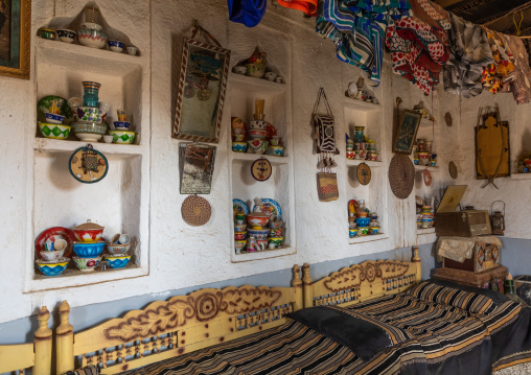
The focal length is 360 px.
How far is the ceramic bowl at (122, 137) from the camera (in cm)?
190.7
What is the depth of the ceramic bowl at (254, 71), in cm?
246.9
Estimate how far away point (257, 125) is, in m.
2.457
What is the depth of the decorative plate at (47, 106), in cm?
183.1
